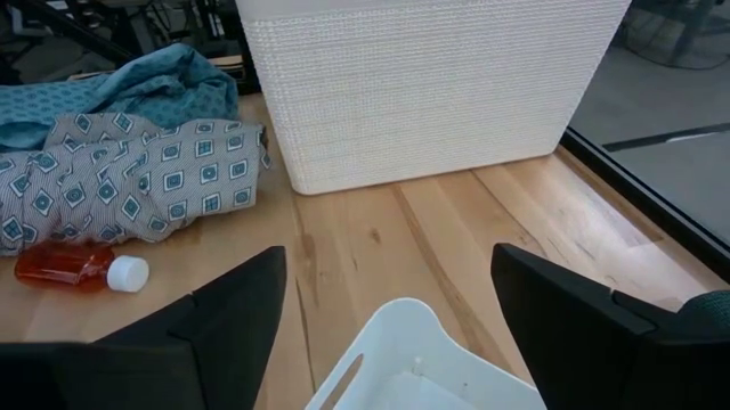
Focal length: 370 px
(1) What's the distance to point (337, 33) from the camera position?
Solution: It's roughly 297 millimetres from the lens.
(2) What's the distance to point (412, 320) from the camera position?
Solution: It's roughly 229 millimetres from the lens.
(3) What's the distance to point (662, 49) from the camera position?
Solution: It's roughly 3074 millimetres from the lens.
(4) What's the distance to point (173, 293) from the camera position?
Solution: It's roughly 327 millimetres from the lens.
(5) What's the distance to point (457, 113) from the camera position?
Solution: It's roughly 388 millimetres from the lens.
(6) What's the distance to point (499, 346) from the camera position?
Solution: It's roughly 284 millimetres from the lens.
